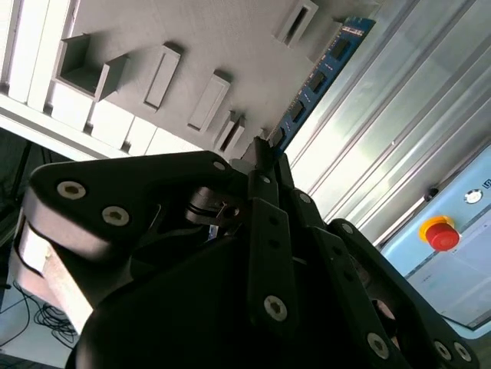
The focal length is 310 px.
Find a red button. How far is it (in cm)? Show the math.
Pixel: (442, 236)
Endpoints: (432, 246), (451, 227)
Apparent size = √((451 - 432)² + (246 - 227)²) = 27 px
Real size ≈ 2.7 cm
Depth = focal length × real size / apparent size = 310 × 2.7 / 27 = 31.0 cm
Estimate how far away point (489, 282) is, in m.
0.374
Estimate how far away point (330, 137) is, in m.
0.306
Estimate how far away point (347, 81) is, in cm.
27.8
